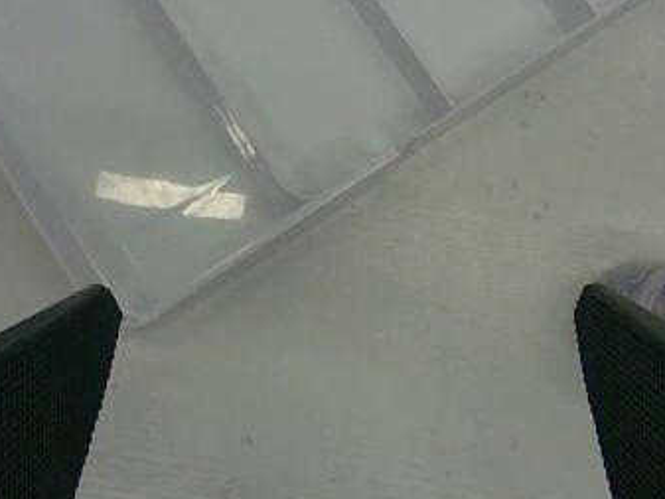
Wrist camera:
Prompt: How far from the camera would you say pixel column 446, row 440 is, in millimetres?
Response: approximately 343 millimetres

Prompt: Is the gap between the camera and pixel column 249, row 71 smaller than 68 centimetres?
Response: yes

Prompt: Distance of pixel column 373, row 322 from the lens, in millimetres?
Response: approximately 347 millimetres

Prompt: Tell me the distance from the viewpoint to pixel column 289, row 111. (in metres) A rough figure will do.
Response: approximately 0.35 metres

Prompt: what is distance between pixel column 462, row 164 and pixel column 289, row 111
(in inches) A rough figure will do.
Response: approximately 3 inches

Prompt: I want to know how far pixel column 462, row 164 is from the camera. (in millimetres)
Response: approximately 356 millimetres

